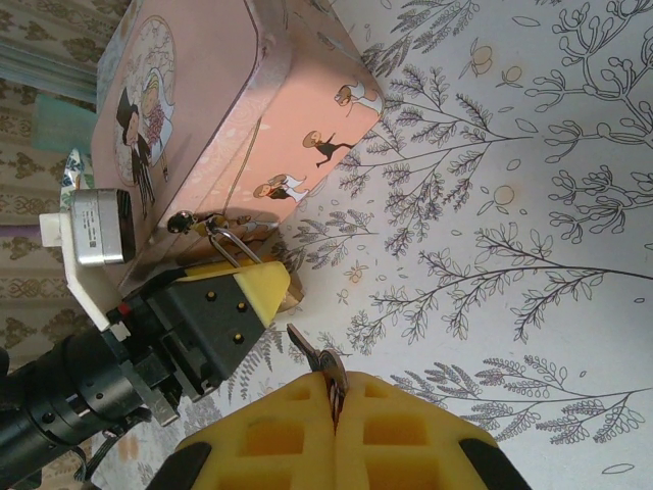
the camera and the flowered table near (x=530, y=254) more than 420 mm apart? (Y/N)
N
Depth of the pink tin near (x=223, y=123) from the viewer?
I'd say 19 cm.
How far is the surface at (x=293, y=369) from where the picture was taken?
I'd estimate 27 cm.
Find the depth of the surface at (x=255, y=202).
About 26 cm.
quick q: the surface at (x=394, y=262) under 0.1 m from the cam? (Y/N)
N
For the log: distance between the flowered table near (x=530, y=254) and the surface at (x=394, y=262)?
Around 7 cm, point to point.
